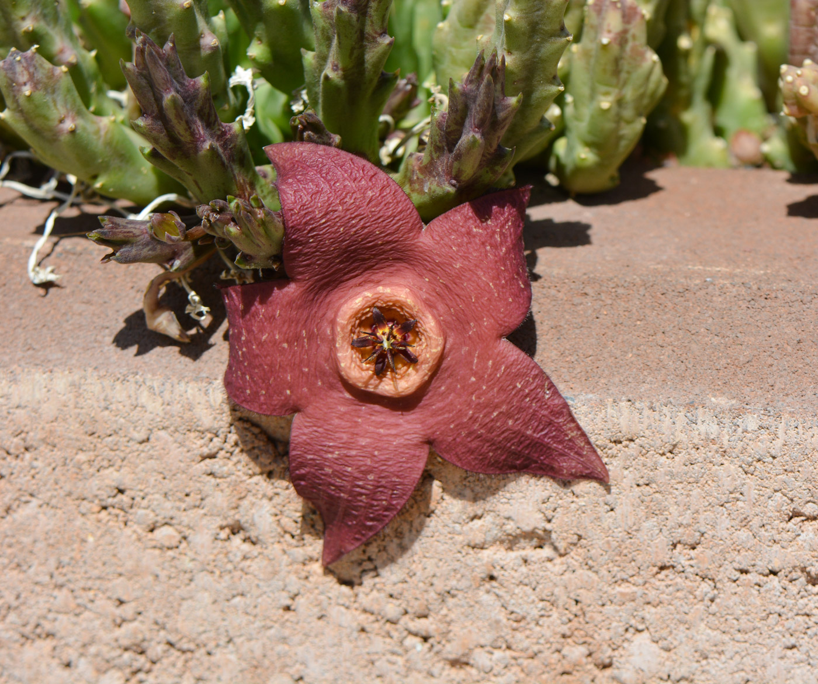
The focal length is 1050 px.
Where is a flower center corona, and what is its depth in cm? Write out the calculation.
Position in the image: (388, 341)
Edges: (359, 293), (415, 389)
Apparent size = sqrt((415 - 359)^2 + (389 - 293)^2) = 111 px
True size ≈ 2.0 cm
Distance from the camera = focal length * true size / apparent size = 1050 * 2.0 / 111 = 18.9 cm
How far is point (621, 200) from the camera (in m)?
0.263
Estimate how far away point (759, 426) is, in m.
0.197
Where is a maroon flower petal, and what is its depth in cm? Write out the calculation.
Position in the image: (506, 419)
Edges: (436, 383), (606, 470)
Apparent size = sqrt((606 - 436)^2 + (470 - 383)^2) = 191 px
True size ≈ 3.5 cm
Distance from the camera = focal length * true size / apparent size = 1050 * 3.5 / 191 = 19.2 cm
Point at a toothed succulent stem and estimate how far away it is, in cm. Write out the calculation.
Position in the image: (191, 128)
Edges: (136, 37), (273, 209)
Apparent size = sqrt((273 - 136)^2 + (209 - 37)^2) = 220 px
True size ≈ 4.1 cm
Distance from the camera = focal length * true size / apparent size = 1050 * 4.1 / 220 = 19.6 cm
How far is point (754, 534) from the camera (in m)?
0.199
